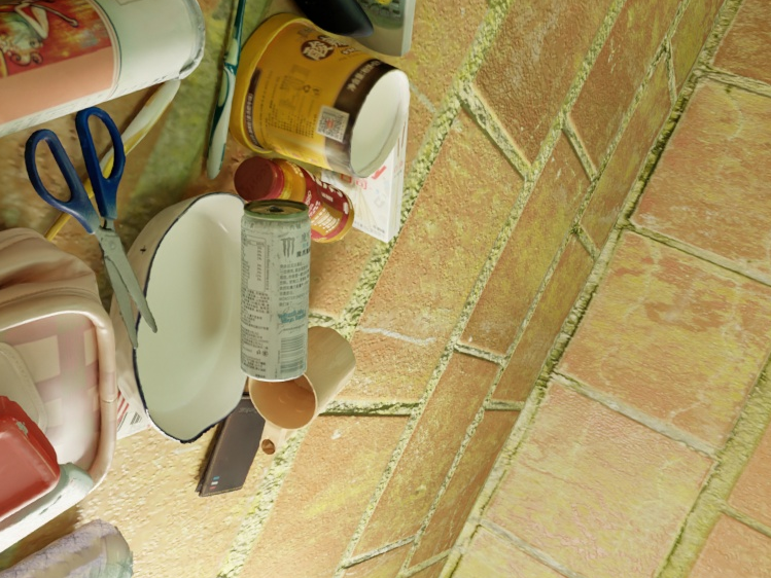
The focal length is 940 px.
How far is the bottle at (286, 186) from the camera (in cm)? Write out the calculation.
Edges: (239, 163), (350, 229)
True span ≈ 11.9 cm
Span in pixels = √((350 - 239)² + (229 - 163)²) = 129 px
Distance from the camera = focal length · true span / span in pixels = 940 · 11.9 / 129 = 86.7 cm
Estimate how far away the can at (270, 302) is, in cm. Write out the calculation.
Edges: (276, 199), (274, 382)
True span ≈ 15.4 cm
Span in pixels = √((276 - 274)² + (382 - 199)²) = 183 px
Distance from the camera = focal length · true span / span in pixels = 940 · 15.4 / 183 = 79.1 cm
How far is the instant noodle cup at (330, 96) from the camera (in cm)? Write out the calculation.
Edges: (237, 71), (407, 112)
True span ≈ 14.4 cm
Span in pixels = √((407 - 237)² + (112 - 71)²) = 175 px
Distance from the camera = focal length · true span / span in pixels = 940 · 14.4 / 175 = 77.3 cm
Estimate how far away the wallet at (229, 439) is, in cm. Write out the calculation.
Edges: (246, 392), (206, 496)
True span ≈ 12.6 cm
Span in pixels = √((246 - 206)² + (496 - 392)²) = 111 px
Distance from the camera = focal length · true span / span in pixels = 940 · 12.6 / 111 = 106.7 cm
